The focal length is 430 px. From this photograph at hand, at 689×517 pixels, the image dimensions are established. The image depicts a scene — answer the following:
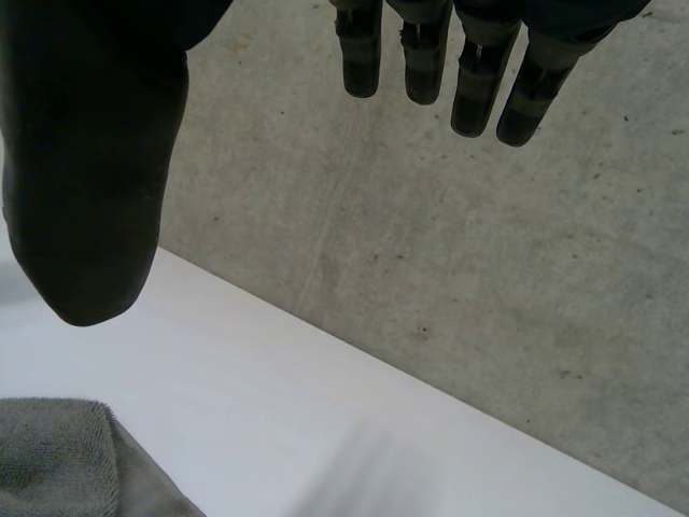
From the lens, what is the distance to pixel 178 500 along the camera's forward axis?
322 mm

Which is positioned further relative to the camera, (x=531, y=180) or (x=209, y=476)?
(x=531, y=180)

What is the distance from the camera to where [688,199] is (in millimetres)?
516

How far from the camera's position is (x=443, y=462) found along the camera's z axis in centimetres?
48.5

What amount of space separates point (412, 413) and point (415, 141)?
1.270 feet

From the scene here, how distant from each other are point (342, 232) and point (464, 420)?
1.097 ft

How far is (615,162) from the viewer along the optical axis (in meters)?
0.541

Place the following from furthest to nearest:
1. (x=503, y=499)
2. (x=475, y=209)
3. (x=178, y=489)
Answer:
(x=475, y=209) > (x=503, y=499) > (x=178, y=489)

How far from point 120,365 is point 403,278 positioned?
1.325ft

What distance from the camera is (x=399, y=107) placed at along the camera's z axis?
63.8 cm

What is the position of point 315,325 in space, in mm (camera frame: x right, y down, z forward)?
(-42, 121, 725)

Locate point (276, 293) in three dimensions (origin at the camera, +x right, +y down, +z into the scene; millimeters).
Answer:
(-114, 68, 753)

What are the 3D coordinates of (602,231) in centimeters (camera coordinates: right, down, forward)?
(34.5, -3.2, 55.5)

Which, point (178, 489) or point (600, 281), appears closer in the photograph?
point (178, 489)

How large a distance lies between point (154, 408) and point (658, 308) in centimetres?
60.9

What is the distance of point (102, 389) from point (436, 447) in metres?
0.374

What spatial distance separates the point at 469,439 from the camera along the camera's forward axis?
0.549m

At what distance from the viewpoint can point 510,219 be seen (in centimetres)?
59.6

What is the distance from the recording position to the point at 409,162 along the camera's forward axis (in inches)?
25.24

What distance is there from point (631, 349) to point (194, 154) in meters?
0.763

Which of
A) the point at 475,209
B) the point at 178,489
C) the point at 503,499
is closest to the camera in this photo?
the point at 178,489

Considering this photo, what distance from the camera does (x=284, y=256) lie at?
739 mm

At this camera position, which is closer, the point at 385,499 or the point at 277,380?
the point at 385,499
